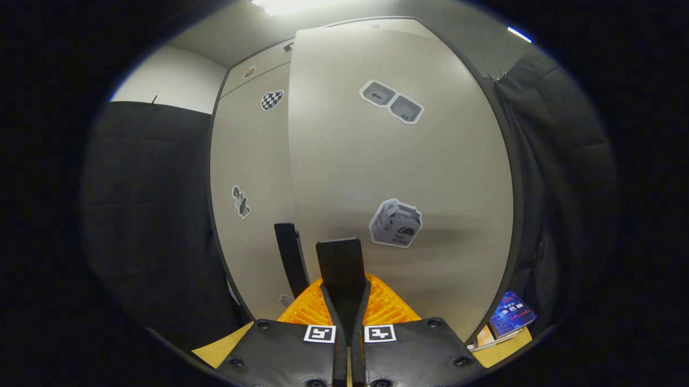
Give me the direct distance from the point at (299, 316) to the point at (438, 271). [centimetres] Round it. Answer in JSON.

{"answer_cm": 17}

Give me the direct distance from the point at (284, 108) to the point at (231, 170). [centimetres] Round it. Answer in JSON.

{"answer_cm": 16}

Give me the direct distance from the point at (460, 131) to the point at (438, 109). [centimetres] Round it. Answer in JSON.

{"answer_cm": 4}

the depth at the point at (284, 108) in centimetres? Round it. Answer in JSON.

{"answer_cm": 25}

